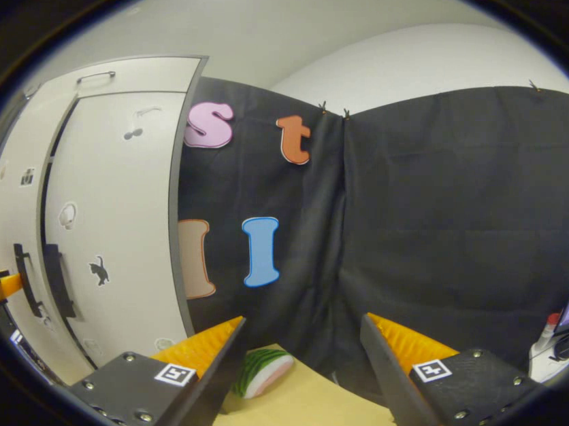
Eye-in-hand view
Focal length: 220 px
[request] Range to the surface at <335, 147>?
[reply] Maybe 111.8 cm.
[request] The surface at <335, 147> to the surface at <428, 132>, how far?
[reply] I get 50.1 cm.
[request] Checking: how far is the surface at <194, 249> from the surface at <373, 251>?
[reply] Around 76.8 cm, point to point.
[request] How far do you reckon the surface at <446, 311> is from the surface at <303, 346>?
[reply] About 75.7 cm, straight-line.
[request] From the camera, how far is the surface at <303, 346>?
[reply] About 96.7 cm from the camera.
